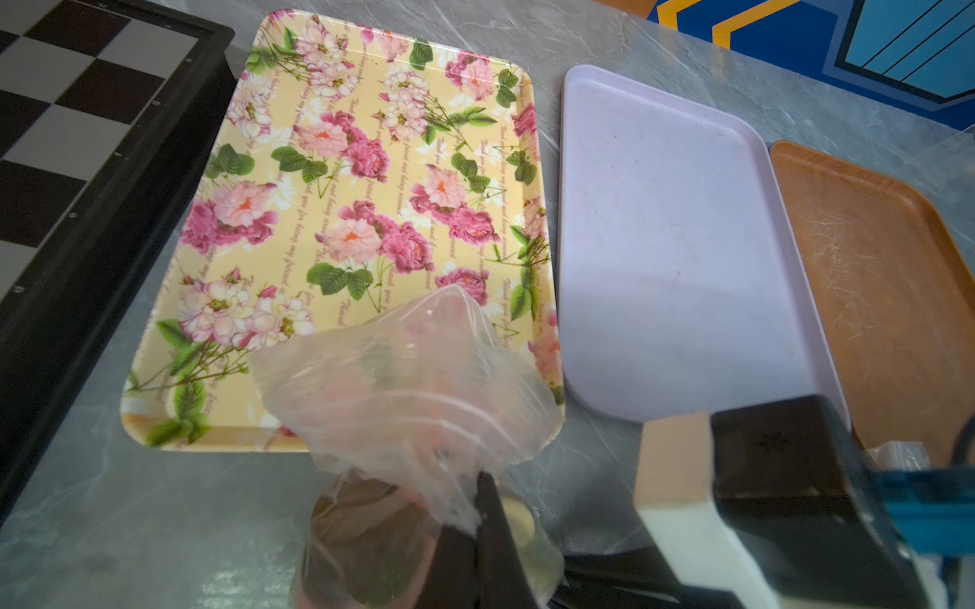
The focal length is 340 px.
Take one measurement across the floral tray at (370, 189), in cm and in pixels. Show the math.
Actual span ≈ 22.0 cm
Edges: (179, 241), (544, 207)
Span in the image = √((544 − 179)² + (241 − 207)²) = 367 px
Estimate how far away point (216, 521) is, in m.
0.152
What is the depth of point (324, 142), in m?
0.236
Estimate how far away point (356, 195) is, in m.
0.226
